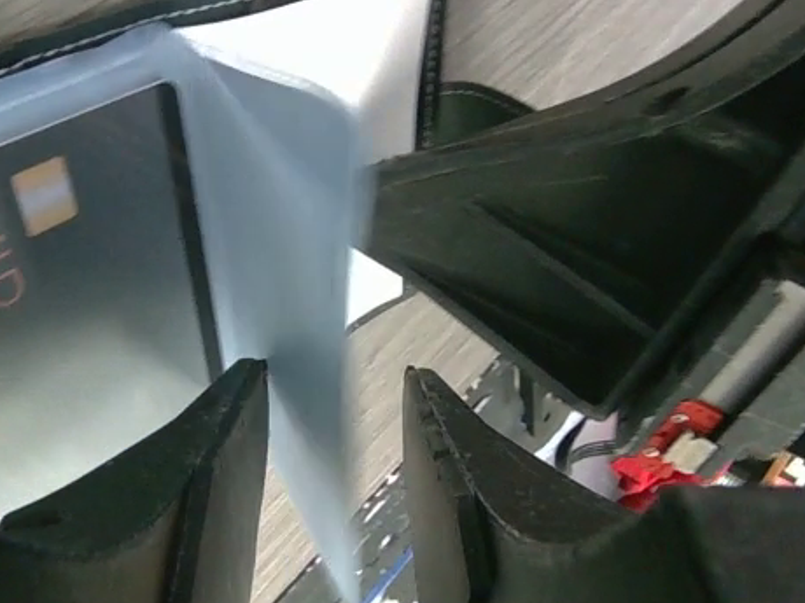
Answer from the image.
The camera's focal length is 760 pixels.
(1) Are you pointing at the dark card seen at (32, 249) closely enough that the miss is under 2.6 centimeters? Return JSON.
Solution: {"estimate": false}
